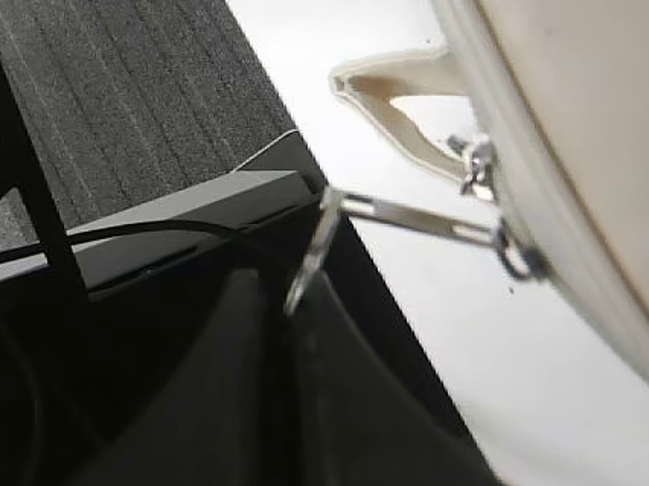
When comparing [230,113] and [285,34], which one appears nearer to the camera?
[285,34]

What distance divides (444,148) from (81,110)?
1275 mm

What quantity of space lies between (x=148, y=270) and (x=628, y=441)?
0.352 m

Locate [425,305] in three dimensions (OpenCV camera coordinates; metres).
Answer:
(0.034, 0.021, 0.256)

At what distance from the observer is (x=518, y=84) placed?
0.386ft

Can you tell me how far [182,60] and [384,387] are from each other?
1.292 m

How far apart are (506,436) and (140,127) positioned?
1.201m

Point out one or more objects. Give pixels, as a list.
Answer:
- bag (604,69)
- zipper track (558,282)

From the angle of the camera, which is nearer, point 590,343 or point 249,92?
point 590,343

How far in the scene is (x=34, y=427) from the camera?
1.060 ft

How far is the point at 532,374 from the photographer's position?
0.791 feet

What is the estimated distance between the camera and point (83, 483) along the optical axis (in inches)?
2.70

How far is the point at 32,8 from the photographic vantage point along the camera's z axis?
4.743 ft

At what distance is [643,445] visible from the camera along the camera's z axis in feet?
0.752

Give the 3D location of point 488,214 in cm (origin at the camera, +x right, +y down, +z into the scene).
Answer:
(5.4, -1.0, 25.1)

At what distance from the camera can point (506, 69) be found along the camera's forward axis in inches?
4.65

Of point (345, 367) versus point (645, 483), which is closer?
point (345, 367)

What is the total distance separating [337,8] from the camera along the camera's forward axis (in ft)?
0.905
